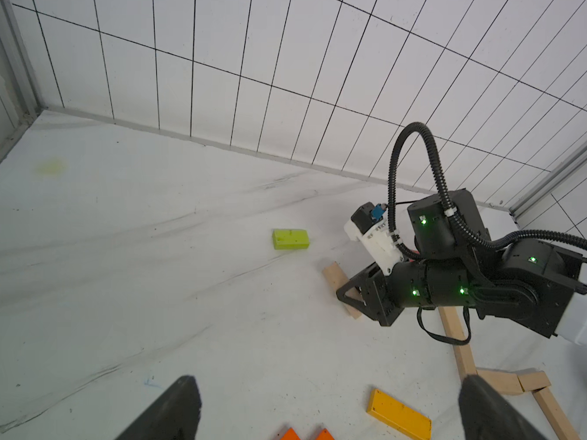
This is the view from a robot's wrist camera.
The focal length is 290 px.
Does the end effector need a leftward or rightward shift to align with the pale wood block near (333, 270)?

Right.

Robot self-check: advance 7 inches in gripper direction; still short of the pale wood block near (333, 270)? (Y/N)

Y.

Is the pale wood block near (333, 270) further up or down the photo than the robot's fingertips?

In the photo, the pale wood block near (333, 270) appears further up.

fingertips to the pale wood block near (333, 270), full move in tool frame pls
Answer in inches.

1 inch to the right, 8 inches down and 14 inches forward.

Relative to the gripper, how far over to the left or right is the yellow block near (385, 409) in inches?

3 inches to the right.

